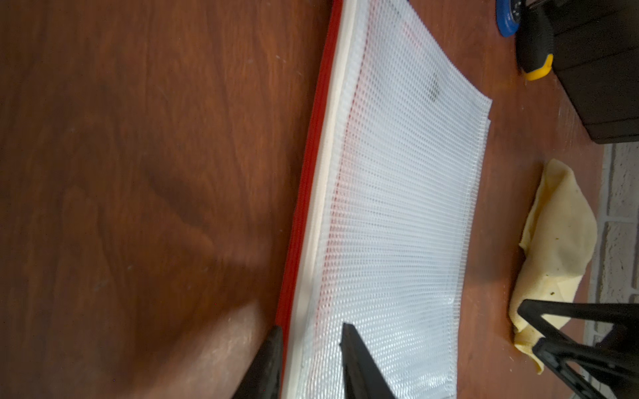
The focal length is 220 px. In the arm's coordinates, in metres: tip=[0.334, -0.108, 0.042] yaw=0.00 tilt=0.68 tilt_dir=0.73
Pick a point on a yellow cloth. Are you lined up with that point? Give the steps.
Yellow cloth: pixel (557, 243)
Spot straight below the gripper: (305, 316)
Offset right in the picture ≈ 0.320 m
Offset up in the picture ≈ -0.003 m
Picture right, in the arm's axes = (cos(yaw), sin(yaw)) = (cos(0.00), sin(0.00)) = (1.000, 0.000)
Picture up, in the arm's axes = (-sin(yaw), cos(yaw)) = (0.000, 1.000)
Move = offset right · picture right + offset up · picture up = 0.320 · (1.000, 0.000) + (-0.003) · (0.000, 1.000) = (0.320, -0.003) m
Target = tip + move = (0.334, -0.108) + (0.320, -0.003) = (0.654, -0.111) m
Distance to move = √(0.320² + (-0.003)²) = 0.320 m
Lined up (within 0.02 m)? 0.320 ≥ 0.02, so no
